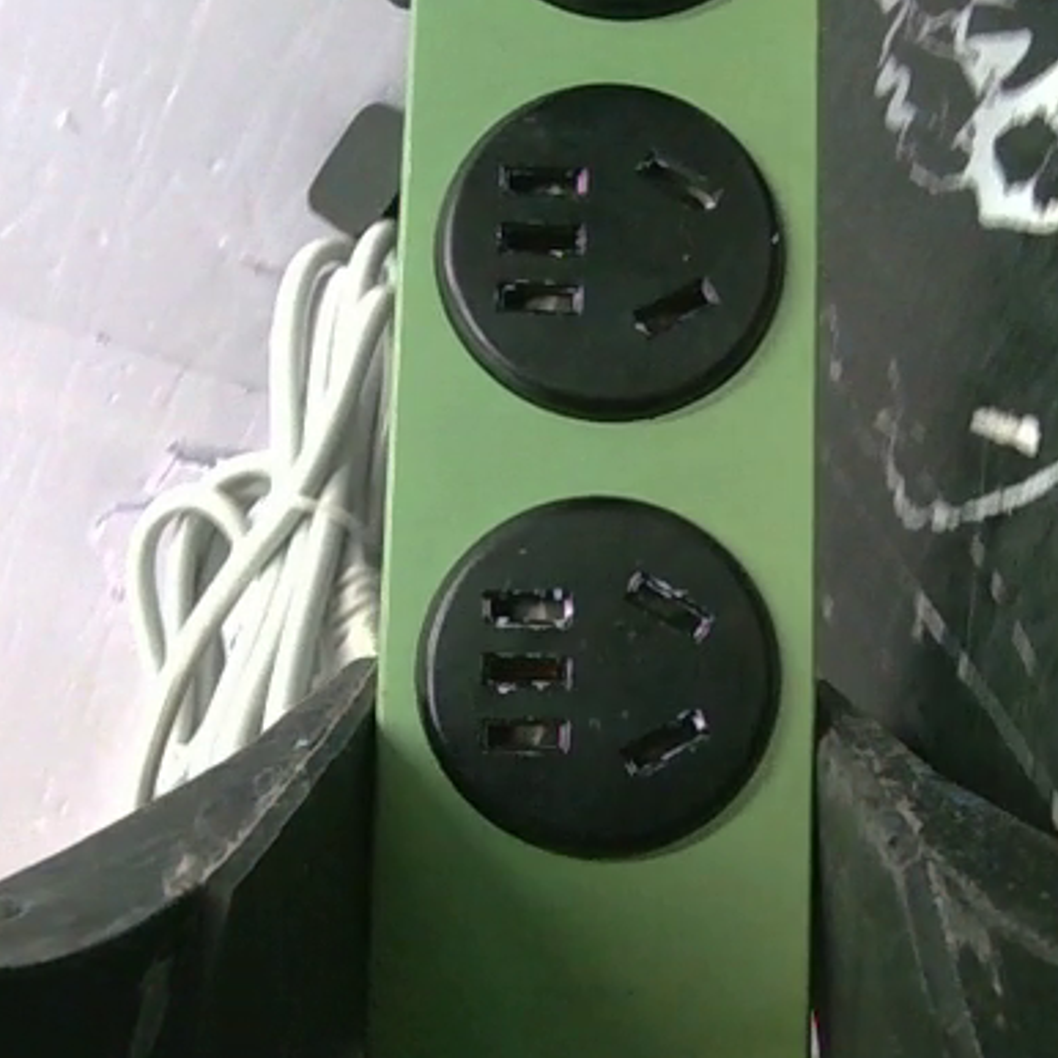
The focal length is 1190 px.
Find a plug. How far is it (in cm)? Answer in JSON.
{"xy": [596, 661], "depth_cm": 11.4}
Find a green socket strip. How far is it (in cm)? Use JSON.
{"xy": [587, 1012], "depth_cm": 11.5}
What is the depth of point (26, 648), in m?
0.413
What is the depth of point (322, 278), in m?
0.302
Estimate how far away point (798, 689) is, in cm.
11.7
